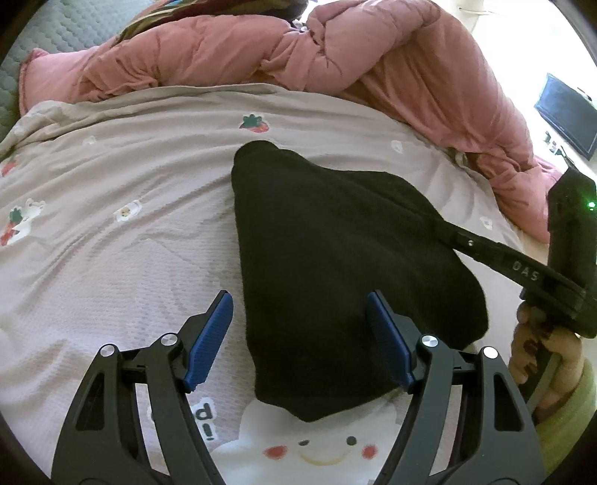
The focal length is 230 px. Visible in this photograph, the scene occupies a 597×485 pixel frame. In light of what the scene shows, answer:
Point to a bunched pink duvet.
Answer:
(373, 67)

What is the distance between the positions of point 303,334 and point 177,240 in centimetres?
15.3

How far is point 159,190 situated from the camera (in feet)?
0.74

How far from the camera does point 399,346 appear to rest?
0.232 ft

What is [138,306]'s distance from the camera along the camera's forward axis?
0.482 ft

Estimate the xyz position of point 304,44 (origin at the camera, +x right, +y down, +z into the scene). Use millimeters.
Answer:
(13, -398, 347)

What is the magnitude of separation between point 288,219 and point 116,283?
6.40 inches

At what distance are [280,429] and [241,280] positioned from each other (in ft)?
0.40

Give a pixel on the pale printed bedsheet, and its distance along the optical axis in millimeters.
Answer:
(112, 243), 175 millimeters

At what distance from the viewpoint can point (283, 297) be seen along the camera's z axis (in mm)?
122

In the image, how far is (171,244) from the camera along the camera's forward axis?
0.19 metres

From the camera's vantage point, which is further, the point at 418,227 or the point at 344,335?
the point at 418,227

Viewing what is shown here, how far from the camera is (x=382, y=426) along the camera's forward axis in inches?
4.67

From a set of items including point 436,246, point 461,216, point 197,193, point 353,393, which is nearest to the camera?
point 353,393

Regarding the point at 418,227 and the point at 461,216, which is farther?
the point at 461,216

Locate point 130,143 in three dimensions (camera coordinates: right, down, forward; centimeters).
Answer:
(-25.5, -14.5, 25.8)

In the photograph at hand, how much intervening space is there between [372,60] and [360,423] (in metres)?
0.58

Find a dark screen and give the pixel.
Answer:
(567, 116)

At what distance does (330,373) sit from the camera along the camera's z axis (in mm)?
102

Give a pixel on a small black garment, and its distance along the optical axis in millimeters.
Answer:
(336, 254), 141 millimeters

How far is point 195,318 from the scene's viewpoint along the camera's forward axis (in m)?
0.09
